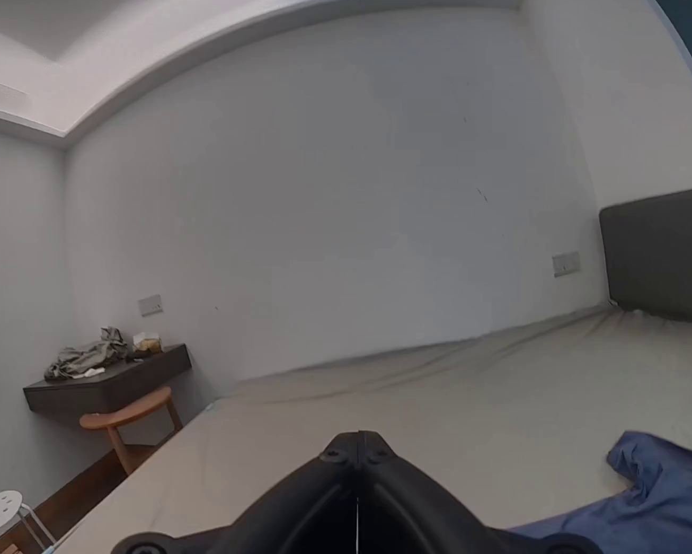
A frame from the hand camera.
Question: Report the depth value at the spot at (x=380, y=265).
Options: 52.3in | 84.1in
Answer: 52.3in

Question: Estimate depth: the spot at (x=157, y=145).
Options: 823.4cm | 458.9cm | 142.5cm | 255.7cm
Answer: 142.5cm

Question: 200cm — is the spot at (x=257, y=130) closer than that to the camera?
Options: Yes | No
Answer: Yes

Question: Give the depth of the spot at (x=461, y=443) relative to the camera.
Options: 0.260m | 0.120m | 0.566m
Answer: 0.566m

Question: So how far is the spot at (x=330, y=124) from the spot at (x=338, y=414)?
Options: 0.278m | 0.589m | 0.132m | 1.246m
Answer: 1.246m

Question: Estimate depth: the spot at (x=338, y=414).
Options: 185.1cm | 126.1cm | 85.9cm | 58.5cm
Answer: 85.9cm

